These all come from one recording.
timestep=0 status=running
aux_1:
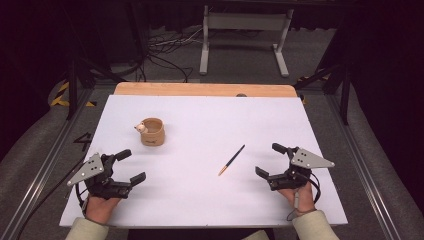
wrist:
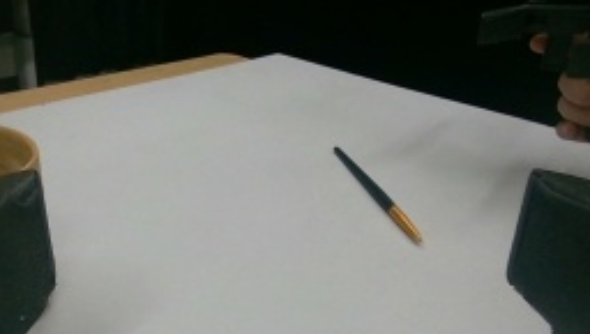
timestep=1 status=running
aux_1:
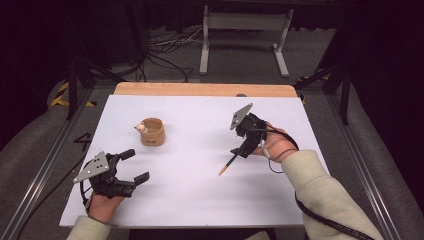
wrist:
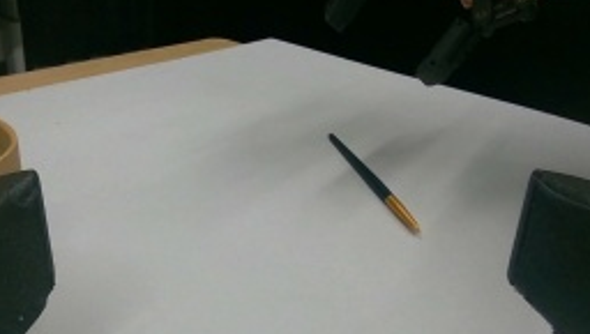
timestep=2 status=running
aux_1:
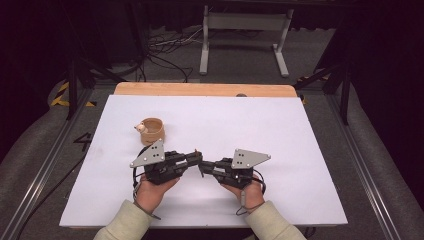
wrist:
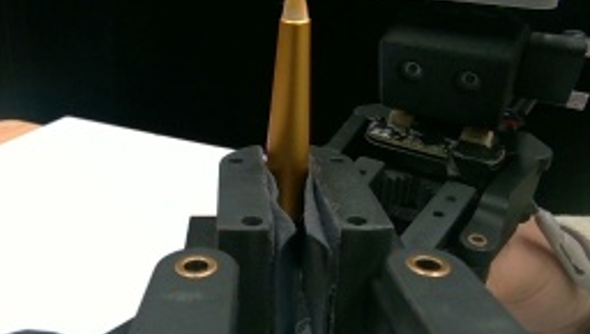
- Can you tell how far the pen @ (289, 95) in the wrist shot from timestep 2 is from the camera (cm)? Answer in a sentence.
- Its depth is about 10.5 cm.
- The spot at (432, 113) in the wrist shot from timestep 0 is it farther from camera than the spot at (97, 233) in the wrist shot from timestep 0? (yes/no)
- Yes.
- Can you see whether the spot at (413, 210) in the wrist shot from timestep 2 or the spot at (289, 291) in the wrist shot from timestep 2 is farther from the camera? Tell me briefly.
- The spot at (413, 210) in the wrist shot from timestep 2.
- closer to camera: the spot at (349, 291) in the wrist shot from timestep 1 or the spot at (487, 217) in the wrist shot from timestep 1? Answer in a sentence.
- The closer one is the spot at (349, 291) in the wrist shot from timestep 1.
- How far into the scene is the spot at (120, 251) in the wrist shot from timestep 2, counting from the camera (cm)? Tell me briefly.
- Somewhere near 35.7 cm.
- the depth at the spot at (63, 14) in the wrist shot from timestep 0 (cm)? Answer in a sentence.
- That's 237.5 cm.
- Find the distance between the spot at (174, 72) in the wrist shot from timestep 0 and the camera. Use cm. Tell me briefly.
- Roughly 66.1 cm.
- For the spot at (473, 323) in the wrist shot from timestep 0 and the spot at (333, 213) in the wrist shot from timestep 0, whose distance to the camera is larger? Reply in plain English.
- The spot at (333, 213) in the wrist shot from timestep 0, I'd say.
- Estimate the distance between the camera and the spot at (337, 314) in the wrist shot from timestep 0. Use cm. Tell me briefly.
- 25.5 cm from the camera.
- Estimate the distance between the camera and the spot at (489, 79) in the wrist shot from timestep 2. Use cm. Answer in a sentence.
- The spot at (489, 79) in the wrist shot from timestep 2 sits about 16.9 cm away.
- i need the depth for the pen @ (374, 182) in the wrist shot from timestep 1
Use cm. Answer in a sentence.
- It's roughly 37.1 cm from the lens.
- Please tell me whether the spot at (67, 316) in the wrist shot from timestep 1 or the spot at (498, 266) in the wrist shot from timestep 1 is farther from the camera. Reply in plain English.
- Looks like the spot at (498, 266) in the wrist shot from timestep 1.
